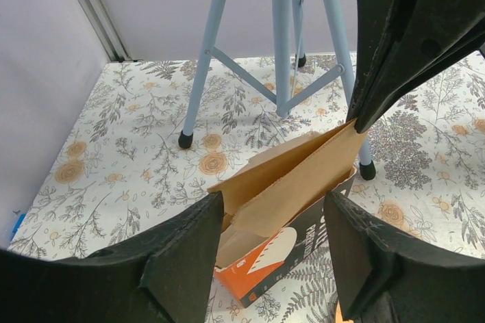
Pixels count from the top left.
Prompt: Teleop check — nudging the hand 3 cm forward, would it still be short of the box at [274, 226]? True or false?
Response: false

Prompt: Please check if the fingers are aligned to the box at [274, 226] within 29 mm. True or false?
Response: false

